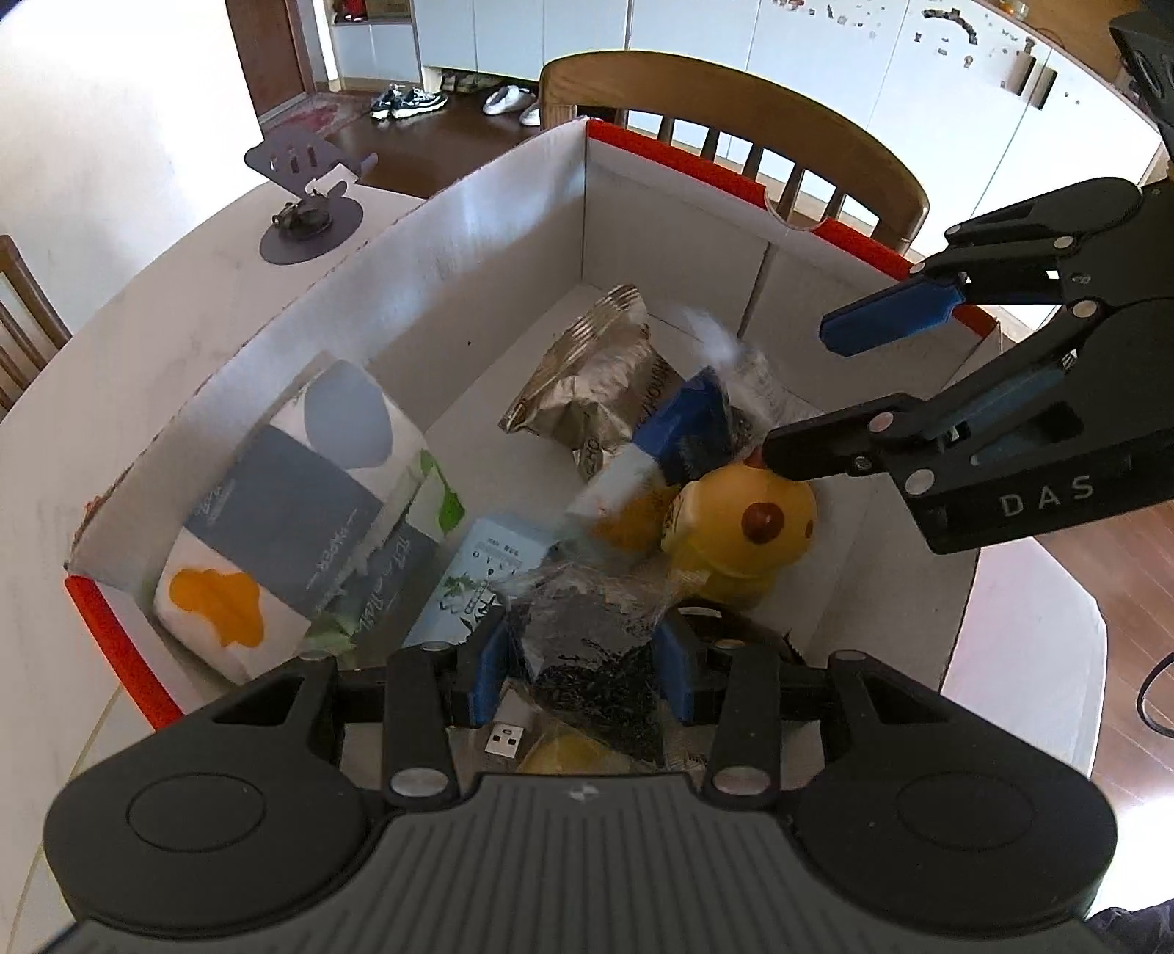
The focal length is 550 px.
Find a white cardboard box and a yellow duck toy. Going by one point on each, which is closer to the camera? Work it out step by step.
White cardboard box: at (450, 306), depth ~ 22.1 cm
Yellow duck toy: at (735, 525), depth ~ 16.7 cm
Compare the depths: 16.7 < 22.1
Closer to the camera: yellow duck toy
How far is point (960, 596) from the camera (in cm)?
11.8
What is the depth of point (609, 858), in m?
0.05
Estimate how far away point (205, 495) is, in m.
0.15
